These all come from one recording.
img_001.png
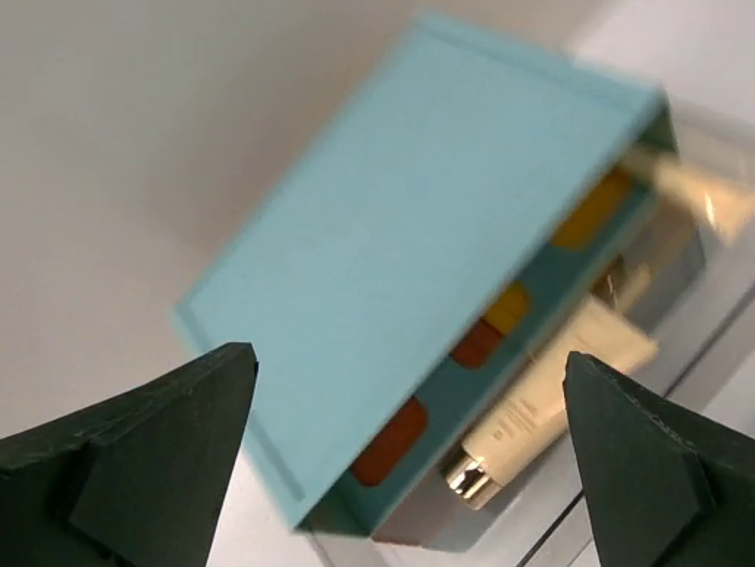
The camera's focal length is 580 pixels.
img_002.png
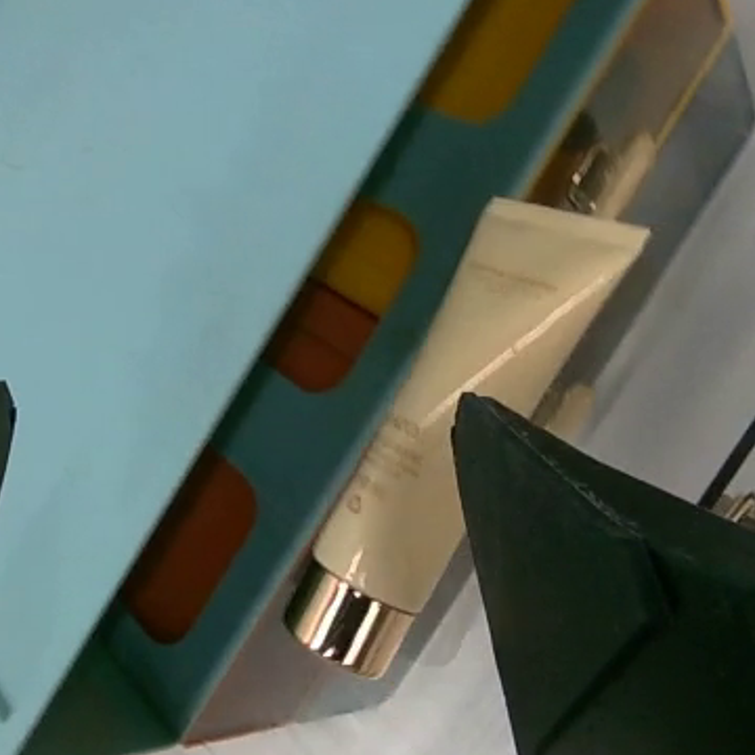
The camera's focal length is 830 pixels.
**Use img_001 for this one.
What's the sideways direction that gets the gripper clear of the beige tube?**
left

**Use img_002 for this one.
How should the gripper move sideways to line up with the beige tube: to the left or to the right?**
right

